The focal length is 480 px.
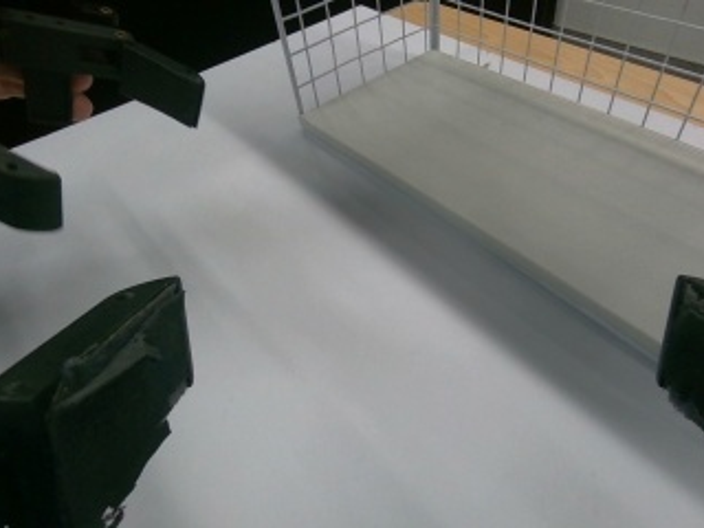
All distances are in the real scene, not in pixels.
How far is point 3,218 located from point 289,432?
14.4cm

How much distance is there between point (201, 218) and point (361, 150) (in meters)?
0.123

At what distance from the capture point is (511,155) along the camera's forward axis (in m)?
0.320

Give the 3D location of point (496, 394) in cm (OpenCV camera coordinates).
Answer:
(6.9, 6.3, 22.5)

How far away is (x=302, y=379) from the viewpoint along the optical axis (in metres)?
0.247

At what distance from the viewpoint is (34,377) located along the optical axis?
0.054 m

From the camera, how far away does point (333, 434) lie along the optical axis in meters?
0.225

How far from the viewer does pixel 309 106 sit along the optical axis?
42.1 cm

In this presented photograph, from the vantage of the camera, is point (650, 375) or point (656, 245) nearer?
point (650, 375)

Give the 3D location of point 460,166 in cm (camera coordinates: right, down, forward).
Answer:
(7.4, -6.6, 32.0)

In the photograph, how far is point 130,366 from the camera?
2.59 inches

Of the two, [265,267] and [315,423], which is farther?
[265,267]

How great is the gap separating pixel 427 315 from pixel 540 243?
0.076 metres

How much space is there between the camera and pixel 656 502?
18.4cm

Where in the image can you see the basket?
[357, 42]

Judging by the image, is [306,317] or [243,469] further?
[306,317]

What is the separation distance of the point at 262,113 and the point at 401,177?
6.74 inches

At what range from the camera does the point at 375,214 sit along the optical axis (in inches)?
12.69
